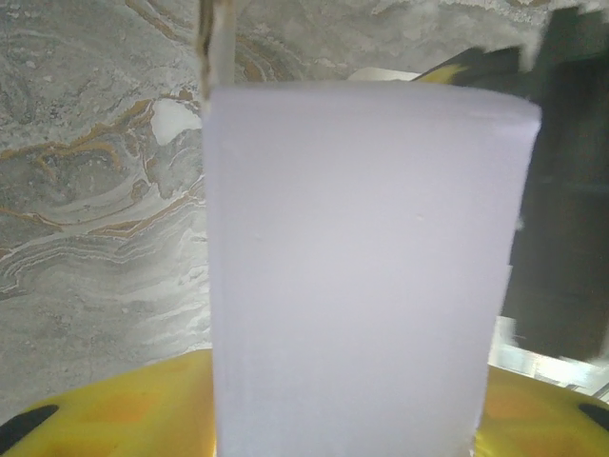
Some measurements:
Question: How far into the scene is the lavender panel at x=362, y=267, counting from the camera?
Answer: 5.2 cm.

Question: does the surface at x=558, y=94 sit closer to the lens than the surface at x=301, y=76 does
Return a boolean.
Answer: True

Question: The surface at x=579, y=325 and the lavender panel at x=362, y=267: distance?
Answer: 5.1 cm.

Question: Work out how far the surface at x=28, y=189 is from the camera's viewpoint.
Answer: 15.0 cm.

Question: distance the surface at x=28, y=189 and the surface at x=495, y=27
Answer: 24.5 cm.

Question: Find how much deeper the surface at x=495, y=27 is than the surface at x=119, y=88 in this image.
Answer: 5.3 cm.

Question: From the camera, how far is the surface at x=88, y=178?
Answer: 15.7 cm.

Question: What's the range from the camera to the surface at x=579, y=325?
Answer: 7.2 cm.

